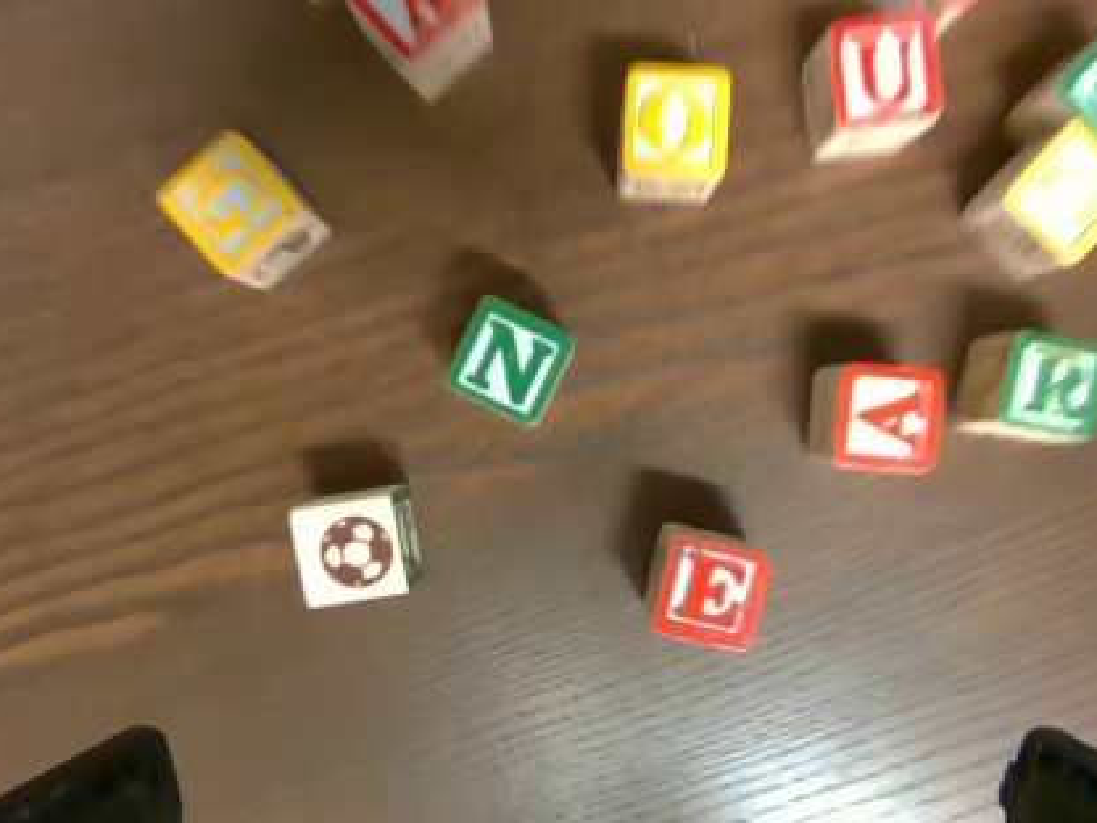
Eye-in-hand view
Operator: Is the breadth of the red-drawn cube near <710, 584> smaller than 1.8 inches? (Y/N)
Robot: Y
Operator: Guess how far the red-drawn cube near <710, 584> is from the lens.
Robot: 10.0 inches
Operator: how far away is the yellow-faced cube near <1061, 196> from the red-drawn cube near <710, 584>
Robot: 5.9 inches
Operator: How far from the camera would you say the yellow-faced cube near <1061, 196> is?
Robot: 9.7 inches
